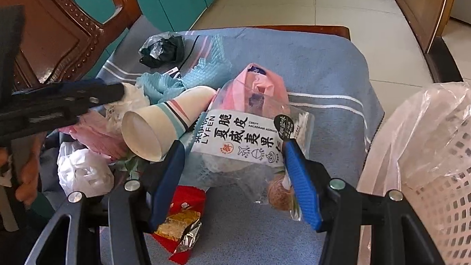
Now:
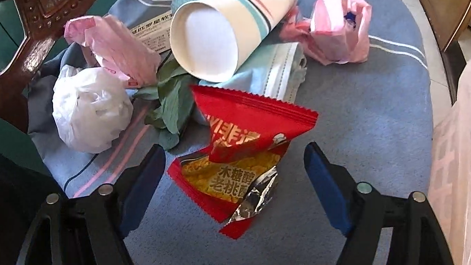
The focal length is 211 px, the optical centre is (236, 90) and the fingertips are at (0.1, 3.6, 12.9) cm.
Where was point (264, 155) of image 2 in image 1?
[190, 212]
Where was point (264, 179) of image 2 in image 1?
[194, 226]
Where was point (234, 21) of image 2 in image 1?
[156, 127]
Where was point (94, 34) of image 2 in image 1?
[78, 132]
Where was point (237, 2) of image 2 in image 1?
[159, 111]
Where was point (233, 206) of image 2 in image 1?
[176, 243]
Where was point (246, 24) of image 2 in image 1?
[165, 127]
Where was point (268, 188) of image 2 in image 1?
[197, 231]
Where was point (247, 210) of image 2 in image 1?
[185, 246]
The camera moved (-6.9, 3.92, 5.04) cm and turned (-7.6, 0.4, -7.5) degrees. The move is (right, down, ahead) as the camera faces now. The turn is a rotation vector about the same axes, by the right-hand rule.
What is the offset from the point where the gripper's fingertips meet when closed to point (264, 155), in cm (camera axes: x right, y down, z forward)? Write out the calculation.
Match in image 1: (190, 212)
Lens distortion: too large to triangulate
Depth ≈ 11.8 cm
Right of the camera ≈ 1.6 cm
Down from the camera ≈ 3.8 cm
From the fingertips = (right, down, depth) - fingertips = (1.6, 3.8, 11.8) - (0.1, 3.6, 12.9) = (1.5, 0.2, -1.1) cm
Between the fingers? yes
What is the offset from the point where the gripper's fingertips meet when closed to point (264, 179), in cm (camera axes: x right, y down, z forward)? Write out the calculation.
Match in image 1: (194, 226)
Lens distortion: too large to triangulate
Depth ≈ 11.7 cm
Right of the camera ≈ 1.7 cm
Down from the camera ≈ 5.3 cm
From the fingertips = (right, down, depth) - fingertips = (1.7, 5.3, 11.7) - (0.1, 3.6, 12.9) = (1.6, 1.7, -1.2) cm
Between the fingers? maybe
